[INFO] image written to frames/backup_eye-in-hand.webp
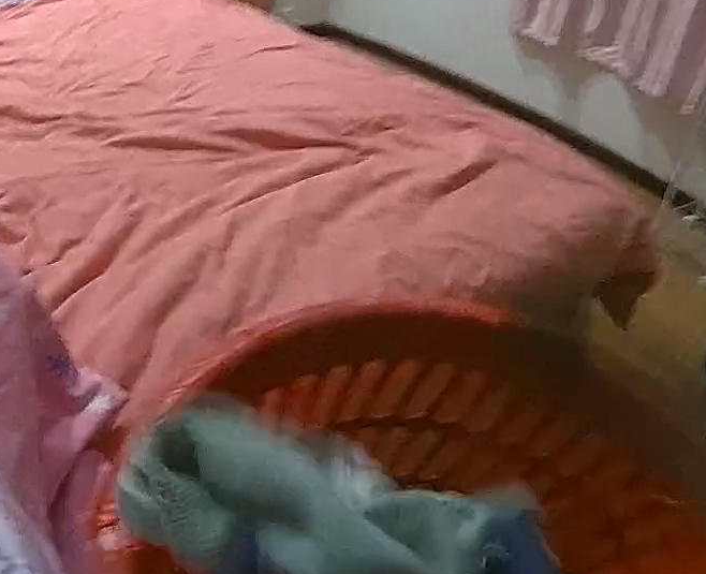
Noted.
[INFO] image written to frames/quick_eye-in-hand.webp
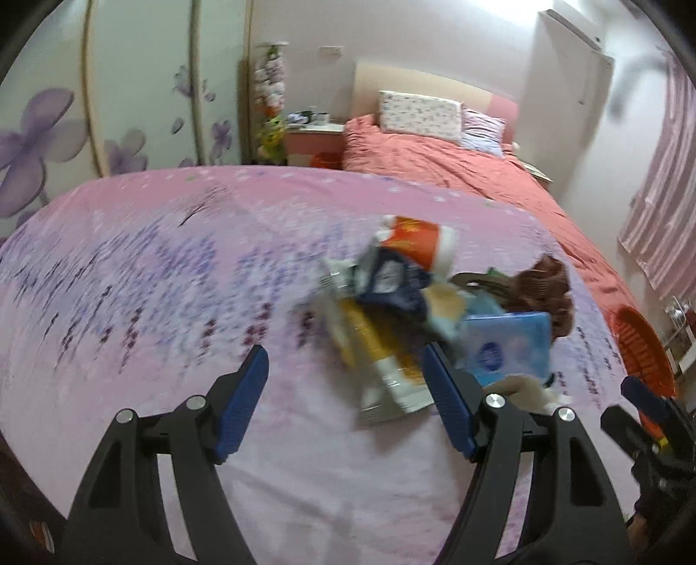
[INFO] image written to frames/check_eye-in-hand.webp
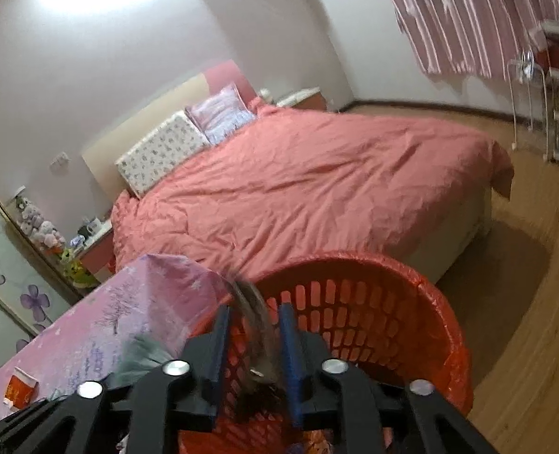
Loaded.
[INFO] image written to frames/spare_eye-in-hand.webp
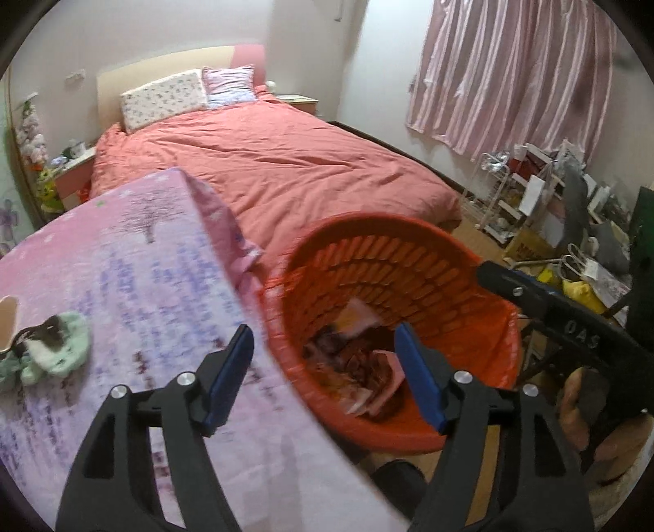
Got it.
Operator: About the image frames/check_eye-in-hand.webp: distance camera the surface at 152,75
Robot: 75.6 inches
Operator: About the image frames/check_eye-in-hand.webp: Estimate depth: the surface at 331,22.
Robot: 91.1 inches
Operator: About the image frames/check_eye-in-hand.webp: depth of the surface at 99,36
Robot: 62.6 inches
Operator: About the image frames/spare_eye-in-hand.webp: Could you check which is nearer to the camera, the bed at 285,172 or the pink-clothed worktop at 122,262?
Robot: The pink-clothed worktop
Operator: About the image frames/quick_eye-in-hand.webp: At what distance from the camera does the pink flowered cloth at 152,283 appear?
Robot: 8.9 inches
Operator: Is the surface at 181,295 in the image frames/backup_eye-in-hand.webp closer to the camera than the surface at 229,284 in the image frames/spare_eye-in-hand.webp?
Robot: No
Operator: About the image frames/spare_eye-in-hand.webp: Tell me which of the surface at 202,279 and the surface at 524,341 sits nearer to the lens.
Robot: The surface at 202,279
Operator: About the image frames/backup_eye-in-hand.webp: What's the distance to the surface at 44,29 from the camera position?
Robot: 57.0 inches
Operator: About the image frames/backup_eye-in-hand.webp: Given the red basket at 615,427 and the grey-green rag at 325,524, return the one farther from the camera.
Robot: The red basket
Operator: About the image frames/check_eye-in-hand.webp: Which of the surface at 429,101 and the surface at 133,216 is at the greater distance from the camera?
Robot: The surface at 429,101
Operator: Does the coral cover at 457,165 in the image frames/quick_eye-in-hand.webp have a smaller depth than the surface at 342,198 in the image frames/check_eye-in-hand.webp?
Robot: No
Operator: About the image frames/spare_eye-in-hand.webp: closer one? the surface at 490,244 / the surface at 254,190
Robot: The surface at 254,190
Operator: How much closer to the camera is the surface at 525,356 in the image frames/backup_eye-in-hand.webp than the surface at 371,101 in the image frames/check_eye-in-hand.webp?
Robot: 94.3 inches
